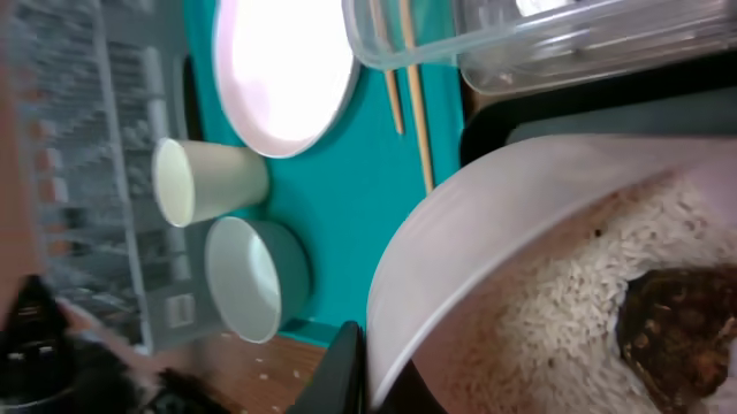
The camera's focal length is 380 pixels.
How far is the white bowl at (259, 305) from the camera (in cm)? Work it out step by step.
Real size: about 11.1 cm
Edge pixels: (254, 222), (262, 341)
Apparent size = sqrt((262 - 254)^2 + (341 - 222)^2) = 119 px
Depth = focal length * real size / apparent size = 380 * 11.1 / 119 = 35.4 cm
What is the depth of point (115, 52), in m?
0.36
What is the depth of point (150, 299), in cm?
37.6
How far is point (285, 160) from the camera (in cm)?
35.5
